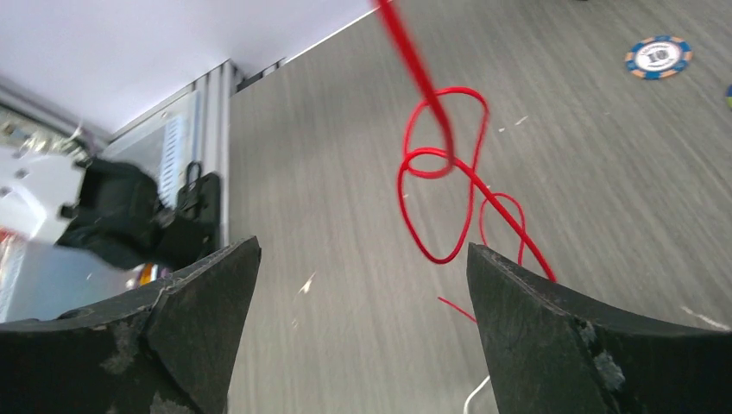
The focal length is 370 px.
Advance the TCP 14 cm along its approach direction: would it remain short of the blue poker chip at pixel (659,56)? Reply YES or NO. YES.
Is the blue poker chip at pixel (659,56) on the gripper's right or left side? right
